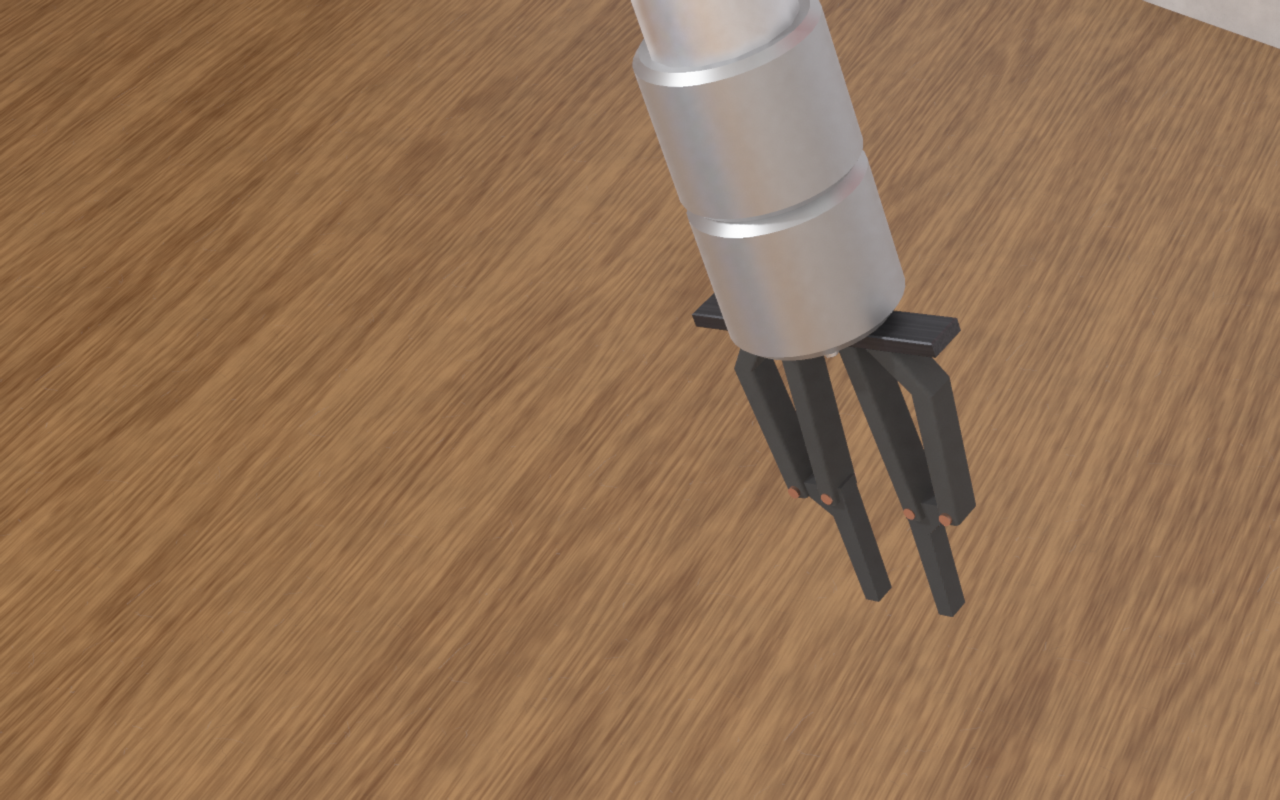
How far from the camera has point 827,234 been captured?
33.12 inches

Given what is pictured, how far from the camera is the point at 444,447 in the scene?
2562 millimetres

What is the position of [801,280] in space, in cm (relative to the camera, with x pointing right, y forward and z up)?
(5.2, 84.6, 3.9)

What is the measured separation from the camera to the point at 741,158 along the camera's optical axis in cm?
82.3

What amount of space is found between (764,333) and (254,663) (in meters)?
1.49

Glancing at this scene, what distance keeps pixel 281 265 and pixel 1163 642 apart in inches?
45.38

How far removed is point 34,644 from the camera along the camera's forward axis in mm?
2327

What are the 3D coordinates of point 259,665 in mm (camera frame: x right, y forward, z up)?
(-330, 2276, -230)

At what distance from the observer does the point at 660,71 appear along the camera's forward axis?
0.82m

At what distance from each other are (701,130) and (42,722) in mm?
1545

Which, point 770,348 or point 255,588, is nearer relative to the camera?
point 770,348

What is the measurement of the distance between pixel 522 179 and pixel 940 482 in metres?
2.20

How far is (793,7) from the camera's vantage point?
0.82m

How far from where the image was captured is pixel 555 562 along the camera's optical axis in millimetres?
2378

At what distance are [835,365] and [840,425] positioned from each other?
172.0cm

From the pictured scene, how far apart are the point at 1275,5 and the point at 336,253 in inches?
46.77

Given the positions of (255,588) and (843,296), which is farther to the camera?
(255,588)

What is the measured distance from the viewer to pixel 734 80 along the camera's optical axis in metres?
0.81

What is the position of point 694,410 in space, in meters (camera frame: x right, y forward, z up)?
(0.054, 2.587, -0.010)

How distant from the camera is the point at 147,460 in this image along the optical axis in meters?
2.58

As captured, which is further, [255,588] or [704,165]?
[255,588]
